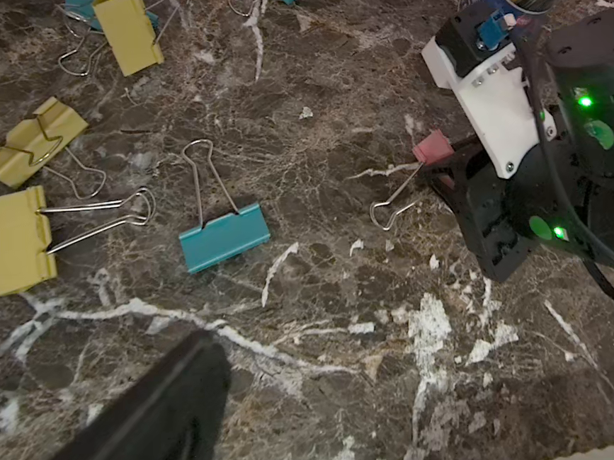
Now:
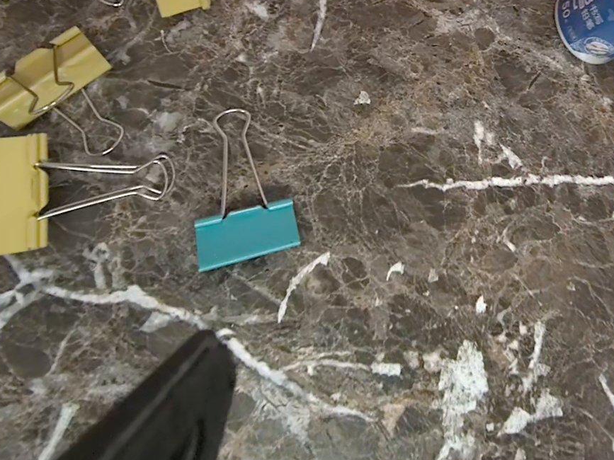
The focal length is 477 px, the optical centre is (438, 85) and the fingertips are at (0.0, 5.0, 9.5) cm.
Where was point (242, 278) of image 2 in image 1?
[226, 276]
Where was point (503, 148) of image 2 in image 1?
[432, 132]
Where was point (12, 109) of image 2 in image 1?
[12, 167]
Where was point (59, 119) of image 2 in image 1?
[50, 174]
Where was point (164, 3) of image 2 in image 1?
[125, 65]
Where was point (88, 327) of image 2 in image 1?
[100, 339]
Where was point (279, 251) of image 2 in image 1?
[253, 248]
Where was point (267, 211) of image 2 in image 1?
[238, 216]
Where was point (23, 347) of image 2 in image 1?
[47, 365]
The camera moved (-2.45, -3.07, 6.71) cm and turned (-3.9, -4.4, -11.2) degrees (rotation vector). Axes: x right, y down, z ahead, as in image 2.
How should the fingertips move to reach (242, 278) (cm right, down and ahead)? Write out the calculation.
In image 1: (226, 276)
Lens distortion: small
With the camera's turn undone = (226, 276) rotated by (3.9, 4.4, 11.2) degrees = (244, 195)
Disparity in y = 195 - 278 = -83 px
Pixels from centre = 195 - 85 = 110 px
Depth = (focal length · move down - pixels from centre · move ahead) / disparity = (477 · (-3.07) - 110 · 6.71) / (-83) = (-1464.39 - 738.1) / (-83) = -2202.49 / (-83) = 26.5 cm
Right of the camera ≈ -10.9 cm
Down from the camera ≈ 10.0 cm
Offset = (right, down, depth) - fingertips = (-10.9, 10.0, 26.5) - (0.0, 5.0, 9.5) = (-10.9, 5.0, 17.0) cm
Would closing now pinch that exact spot? no
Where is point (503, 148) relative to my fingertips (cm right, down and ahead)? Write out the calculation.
In image 1: (432, 132)
Lens distortion: small
With the camera's turn undone = (432, 132) rotated by (3.9, 4.4, 11.2) degrees = (463, 101)
Disparity in y = 101 - 148 = -47 px
Pixels from centre = 101 - 85 = 16 px
Depth = (focal length · move down - pixels from centre · move ahead) / disparity = (477 · (-3.07) - 16 · 6.71) / (-47) = (-1464.39 - 107.36) / (-47) = -1571.75 / (-47) = 33.4 cm
Right of the camera ≈ 4.5 cm
Down from the camera ≈ 4.2 cm
Offset = (right, down, depth) - fingertips = (4.5, 4.2, 33.4) - (0.0, 5.0, 9.5) = (4.5, -0.8, 23.9) cm
Would closing now pinch that exact spot? no
